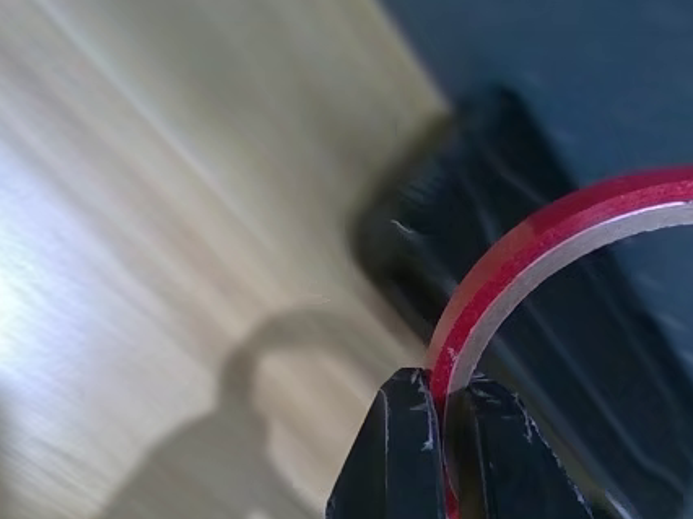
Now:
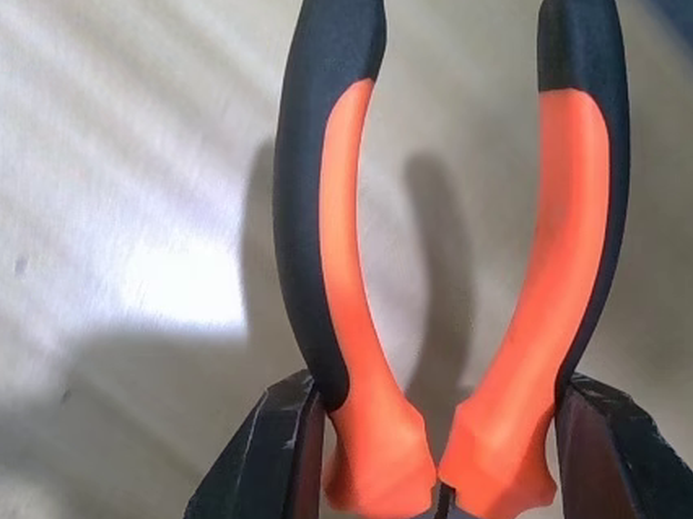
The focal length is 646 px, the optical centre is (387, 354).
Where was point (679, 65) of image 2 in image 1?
out of view
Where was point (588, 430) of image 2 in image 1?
on the gripper
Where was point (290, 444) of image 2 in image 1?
on the gripper
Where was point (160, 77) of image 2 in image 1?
out of view
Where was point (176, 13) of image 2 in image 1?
out of view
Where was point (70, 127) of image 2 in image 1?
out of view
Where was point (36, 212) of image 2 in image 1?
out of view
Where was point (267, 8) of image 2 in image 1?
out of view
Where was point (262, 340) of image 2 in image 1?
out of view
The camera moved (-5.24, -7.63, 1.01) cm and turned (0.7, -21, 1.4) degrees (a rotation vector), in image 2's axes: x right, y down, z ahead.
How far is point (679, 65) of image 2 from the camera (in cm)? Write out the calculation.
In image 1: out of view, so can't triangulate
Depth by eye: about 19.0 cm
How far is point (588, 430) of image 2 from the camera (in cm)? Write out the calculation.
In image 1: it moves with the camera, so can't triangulate
Depth by eye: about 10.4 cm
